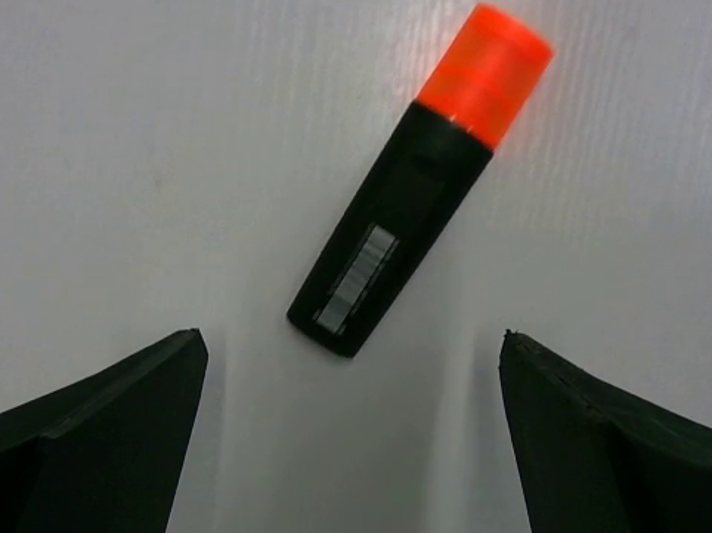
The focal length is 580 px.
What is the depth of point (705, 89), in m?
0.168
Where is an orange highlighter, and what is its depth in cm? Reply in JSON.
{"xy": [448, 135], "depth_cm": 15.6}
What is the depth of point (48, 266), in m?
0.180
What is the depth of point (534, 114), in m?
0.170
